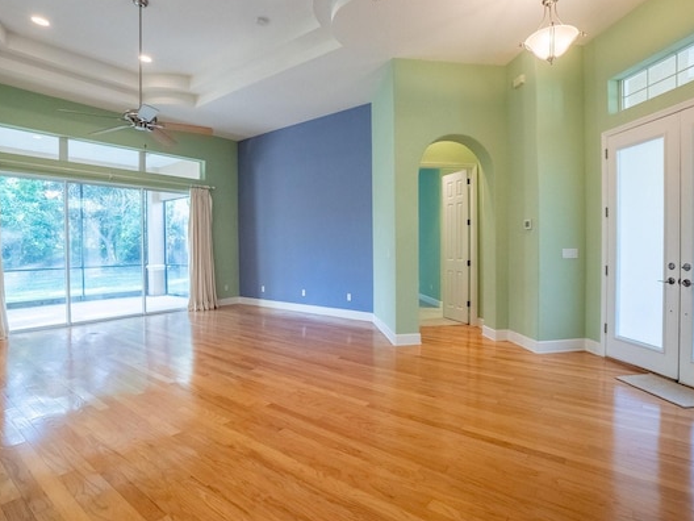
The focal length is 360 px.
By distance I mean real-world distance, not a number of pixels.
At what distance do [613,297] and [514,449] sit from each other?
261 cm

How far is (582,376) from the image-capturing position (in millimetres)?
3357

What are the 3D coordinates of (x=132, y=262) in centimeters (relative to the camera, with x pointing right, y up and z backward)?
(-401, -3, -706)

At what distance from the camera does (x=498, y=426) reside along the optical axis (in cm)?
247

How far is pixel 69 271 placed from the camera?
6.10 m

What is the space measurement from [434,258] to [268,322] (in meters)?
3.91

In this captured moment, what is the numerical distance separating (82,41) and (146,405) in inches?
189

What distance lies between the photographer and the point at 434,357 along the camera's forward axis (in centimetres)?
410

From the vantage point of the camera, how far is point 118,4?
13.4 ft

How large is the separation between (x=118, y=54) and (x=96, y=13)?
1.03m

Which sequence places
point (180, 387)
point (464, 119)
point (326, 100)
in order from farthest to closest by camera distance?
point (326, 100) → point (464, 119) → point (180, 387)

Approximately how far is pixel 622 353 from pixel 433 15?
13.3ft

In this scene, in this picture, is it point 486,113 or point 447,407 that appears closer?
point 447,407

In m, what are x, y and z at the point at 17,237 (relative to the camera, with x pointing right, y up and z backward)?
(-4.96, 0.35, -5.79)

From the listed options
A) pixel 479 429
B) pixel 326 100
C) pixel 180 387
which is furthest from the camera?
pixel 326 100

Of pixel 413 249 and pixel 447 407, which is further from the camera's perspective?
pixel 413 249

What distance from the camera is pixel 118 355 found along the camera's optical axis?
4.46m

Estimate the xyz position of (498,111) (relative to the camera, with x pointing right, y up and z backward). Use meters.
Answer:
(2.01, 1.96, -4.59)

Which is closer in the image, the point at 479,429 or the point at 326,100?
the point at 479,429

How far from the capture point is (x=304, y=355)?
431 centimetres

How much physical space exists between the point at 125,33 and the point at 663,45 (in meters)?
5.97

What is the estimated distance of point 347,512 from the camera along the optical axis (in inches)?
68.7

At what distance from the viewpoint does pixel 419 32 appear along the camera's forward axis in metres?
3.88
